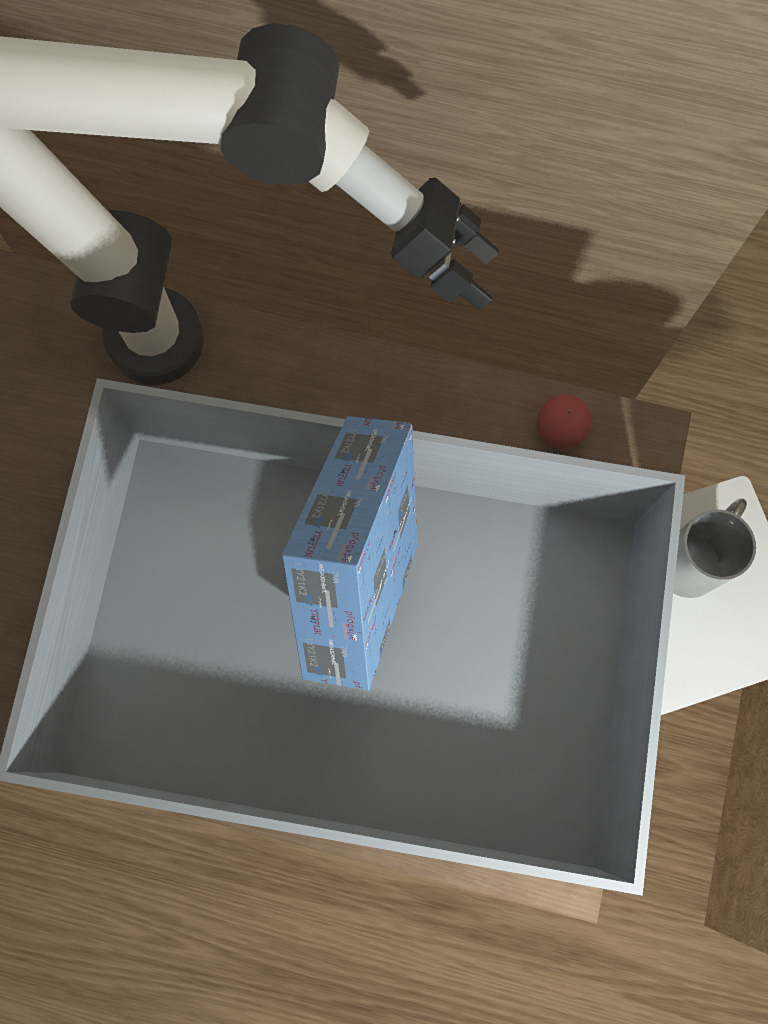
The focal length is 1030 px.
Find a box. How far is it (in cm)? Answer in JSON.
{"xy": [353, 552], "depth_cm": 83.9}
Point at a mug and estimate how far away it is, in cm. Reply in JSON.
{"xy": [713, 550], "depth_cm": 118.0}
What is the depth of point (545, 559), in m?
1.177
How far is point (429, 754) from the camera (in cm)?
112.2
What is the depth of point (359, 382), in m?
1.231
